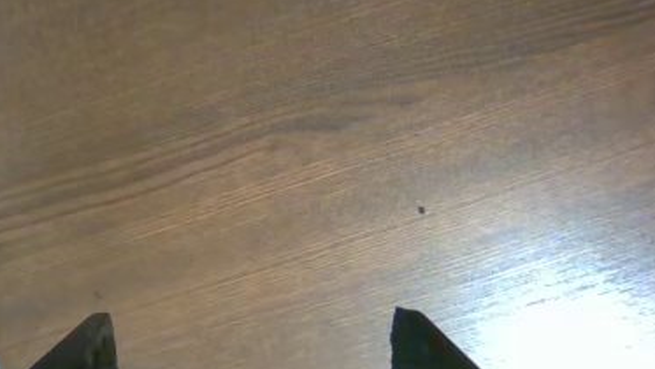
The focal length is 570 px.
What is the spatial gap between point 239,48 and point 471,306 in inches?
8.99

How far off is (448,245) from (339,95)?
121 mm

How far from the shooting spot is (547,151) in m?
0.398

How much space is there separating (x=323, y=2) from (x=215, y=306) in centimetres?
21.4

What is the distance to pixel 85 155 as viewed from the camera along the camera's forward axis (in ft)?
1.186

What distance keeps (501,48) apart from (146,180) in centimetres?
25.0

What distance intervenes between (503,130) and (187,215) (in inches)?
8.49

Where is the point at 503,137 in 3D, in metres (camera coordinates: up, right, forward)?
(0.031, 0.113, 0.394)

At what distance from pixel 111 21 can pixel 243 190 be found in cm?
14.3

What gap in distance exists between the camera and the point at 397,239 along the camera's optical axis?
1.281 feet

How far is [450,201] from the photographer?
1.289 feet

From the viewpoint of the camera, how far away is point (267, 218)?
14.93 inches

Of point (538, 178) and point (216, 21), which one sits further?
point (538, 178)

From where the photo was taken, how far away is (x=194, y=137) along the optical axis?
1.212ft

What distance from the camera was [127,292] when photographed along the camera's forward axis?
37.1cm

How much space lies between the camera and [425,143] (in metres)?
0.388

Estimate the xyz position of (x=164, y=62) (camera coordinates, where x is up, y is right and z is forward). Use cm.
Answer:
(8.1, -10.8, 36.3)

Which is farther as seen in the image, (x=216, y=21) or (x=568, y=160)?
(x=568, y=160)

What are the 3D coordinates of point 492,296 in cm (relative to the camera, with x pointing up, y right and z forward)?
(-7.2, 10.6, 40.0)

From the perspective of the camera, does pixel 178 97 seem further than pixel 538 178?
No

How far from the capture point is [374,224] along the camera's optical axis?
1.273 ft
